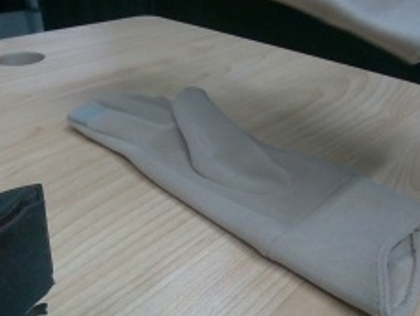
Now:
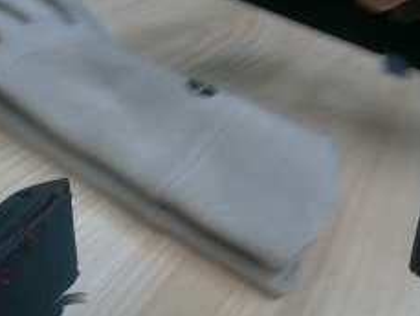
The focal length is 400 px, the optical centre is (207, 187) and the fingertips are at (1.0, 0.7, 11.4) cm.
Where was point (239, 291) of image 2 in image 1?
out of view
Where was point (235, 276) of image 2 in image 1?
[346, 306]
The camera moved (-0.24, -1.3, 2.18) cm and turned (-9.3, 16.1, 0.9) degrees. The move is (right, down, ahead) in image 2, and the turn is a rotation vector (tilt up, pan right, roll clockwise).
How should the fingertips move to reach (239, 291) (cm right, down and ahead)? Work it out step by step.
Match in image 1: out of view, so can't triangulate
Depth ≈ 15.1 cm
Right of the camera = (x - centre x) · depth / focal length = (239 - 207) · 15.1 / 400 = 1.2 cm
Down from the camera = (y - centre y) · depth / focal length = (291 - 187) · 15.1 / 400 = 3.9 cm
Offset = (right, down, depth) - fingertips = (1.2, 3.9, 15.1) - (1.0, 0.7, 11.4) = (0.2, 3.2, 3.7) cm
Is that point where the fingertips would close? no
